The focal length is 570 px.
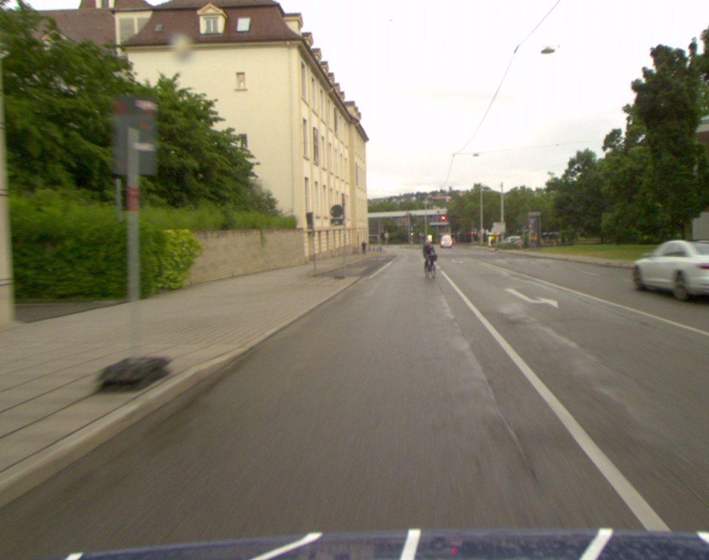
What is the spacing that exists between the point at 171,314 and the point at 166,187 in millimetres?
13807

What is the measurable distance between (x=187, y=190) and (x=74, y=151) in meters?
7.91

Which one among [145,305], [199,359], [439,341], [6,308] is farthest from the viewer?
[145,305]

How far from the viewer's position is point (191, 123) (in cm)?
2777

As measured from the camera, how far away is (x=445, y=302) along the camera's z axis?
15.0m

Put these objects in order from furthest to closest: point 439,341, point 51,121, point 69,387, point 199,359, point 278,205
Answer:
point 278,205 > point 51,121 > point 439,341 > point 199,359 > point 69,387

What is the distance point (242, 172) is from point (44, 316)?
2181 centimetres

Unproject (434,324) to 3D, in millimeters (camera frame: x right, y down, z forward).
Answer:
(1652, 884, 11331)

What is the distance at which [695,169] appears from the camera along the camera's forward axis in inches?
1441

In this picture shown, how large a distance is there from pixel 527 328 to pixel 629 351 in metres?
2.50

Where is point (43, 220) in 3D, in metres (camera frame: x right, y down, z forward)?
(-8.75, -1.73, 17.19)

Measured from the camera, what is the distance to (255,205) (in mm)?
38335

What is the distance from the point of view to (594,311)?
12.3 metres

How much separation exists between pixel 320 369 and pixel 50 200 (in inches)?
557

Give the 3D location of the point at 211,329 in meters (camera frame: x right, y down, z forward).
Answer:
(-2.71, 0.95, 11.55)

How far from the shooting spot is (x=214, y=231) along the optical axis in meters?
23.3

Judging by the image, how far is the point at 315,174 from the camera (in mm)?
49064

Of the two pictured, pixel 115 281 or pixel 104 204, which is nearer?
pixel 115 281

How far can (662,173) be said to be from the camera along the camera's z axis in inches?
1394

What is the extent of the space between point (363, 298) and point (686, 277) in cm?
880

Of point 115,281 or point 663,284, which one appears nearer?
point 663,284

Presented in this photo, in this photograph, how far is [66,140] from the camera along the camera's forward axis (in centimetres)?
2093

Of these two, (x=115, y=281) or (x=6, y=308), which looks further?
(x=115, y=281)
